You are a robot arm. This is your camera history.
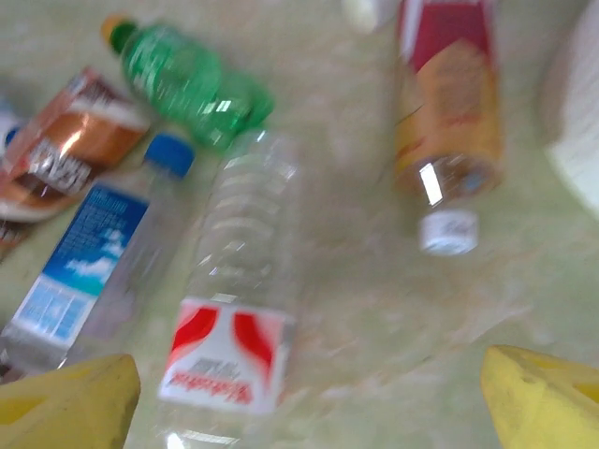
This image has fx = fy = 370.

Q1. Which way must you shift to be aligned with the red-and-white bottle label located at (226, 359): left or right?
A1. From what I can see, left.

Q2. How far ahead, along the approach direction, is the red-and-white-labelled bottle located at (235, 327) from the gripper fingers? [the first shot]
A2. That'd be 74 millimeters.

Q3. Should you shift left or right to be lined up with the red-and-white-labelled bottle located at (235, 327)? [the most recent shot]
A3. Confirmed: left.

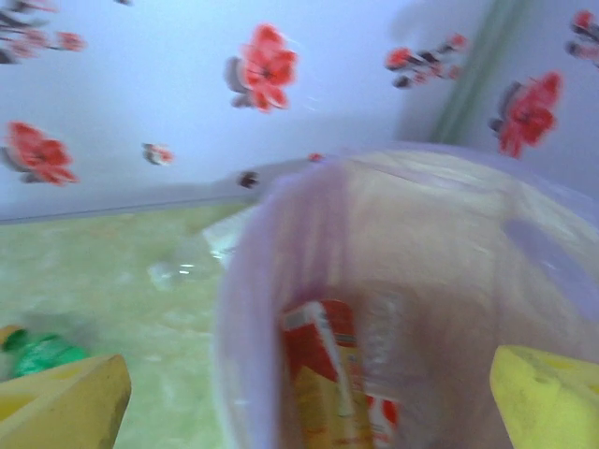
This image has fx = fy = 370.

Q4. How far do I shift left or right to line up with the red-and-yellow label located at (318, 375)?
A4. Looks like 14 millimeters right.

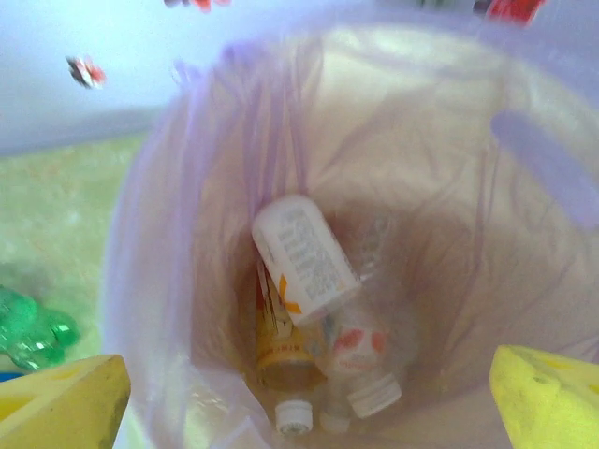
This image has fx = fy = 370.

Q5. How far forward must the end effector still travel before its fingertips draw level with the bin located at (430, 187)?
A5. Estimated 231 millimeters.

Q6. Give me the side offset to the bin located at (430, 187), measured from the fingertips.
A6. About 110 millimeters right.

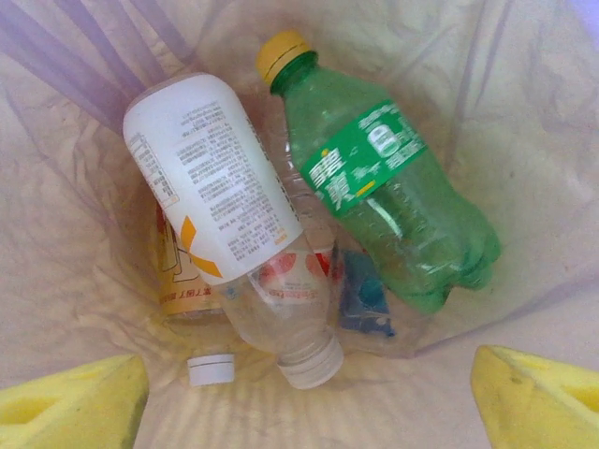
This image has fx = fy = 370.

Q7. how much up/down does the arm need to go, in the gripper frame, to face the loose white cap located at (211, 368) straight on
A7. That's 110 millimeters down, gripper frame.

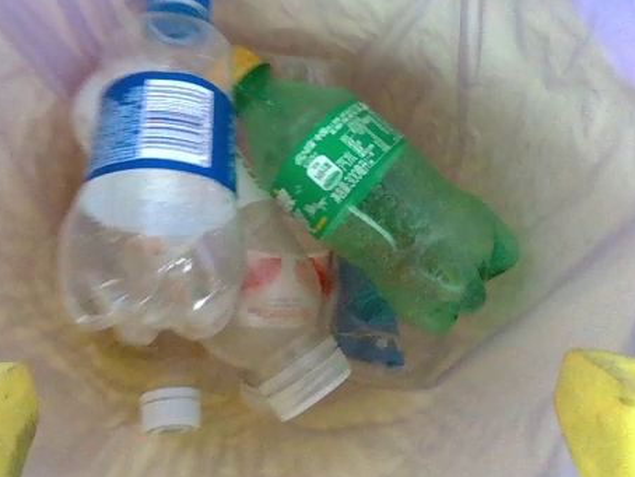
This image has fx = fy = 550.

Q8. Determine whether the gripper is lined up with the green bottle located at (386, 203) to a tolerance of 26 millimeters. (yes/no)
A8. no

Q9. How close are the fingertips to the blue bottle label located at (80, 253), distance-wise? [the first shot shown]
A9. Something like 174 millimeters.

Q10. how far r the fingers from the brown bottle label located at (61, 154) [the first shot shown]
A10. About 232 millimeters straight-line.

